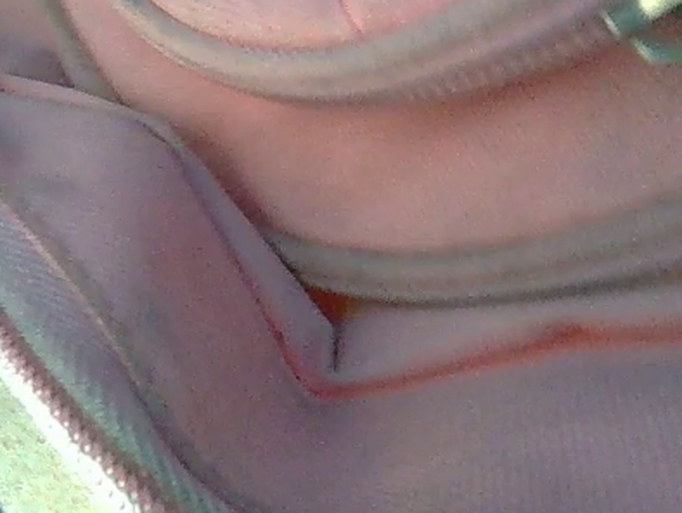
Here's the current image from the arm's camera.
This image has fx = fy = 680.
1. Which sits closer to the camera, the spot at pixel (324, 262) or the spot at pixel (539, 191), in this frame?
The spot at pixel (539, 191)
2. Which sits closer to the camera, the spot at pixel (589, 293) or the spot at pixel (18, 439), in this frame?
The spot at pixel (589, 293)
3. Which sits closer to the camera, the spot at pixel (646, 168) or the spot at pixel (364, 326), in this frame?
The spot at pixel (646, 168)
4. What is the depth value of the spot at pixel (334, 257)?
Roughly 0.176 m
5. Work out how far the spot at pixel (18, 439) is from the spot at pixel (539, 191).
Roughly 0.285 m
